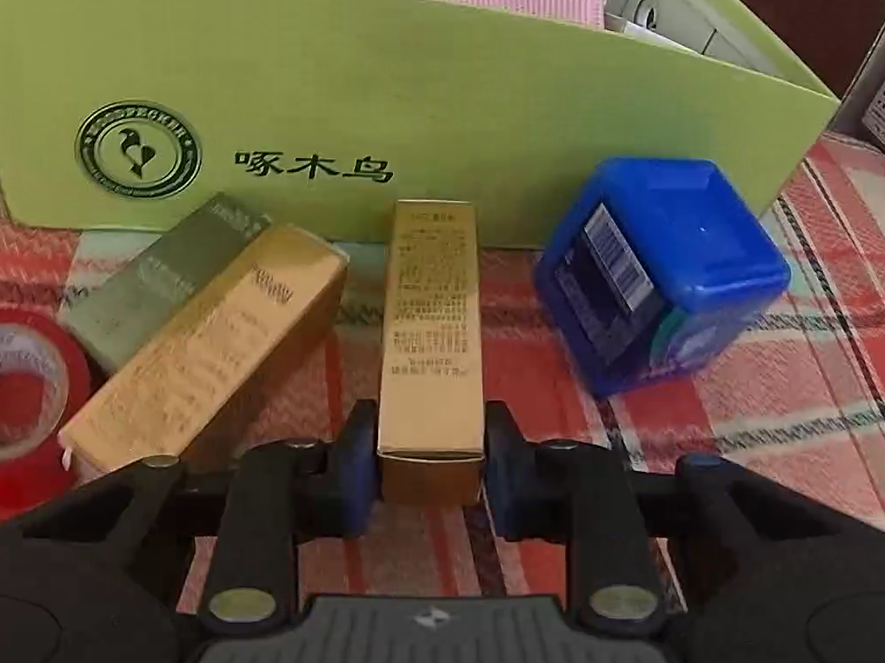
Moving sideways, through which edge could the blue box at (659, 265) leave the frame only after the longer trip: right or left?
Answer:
left
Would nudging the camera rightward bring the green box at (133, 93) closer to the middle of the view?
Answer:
no
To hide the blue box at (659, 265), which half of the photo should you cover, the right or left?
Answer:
right
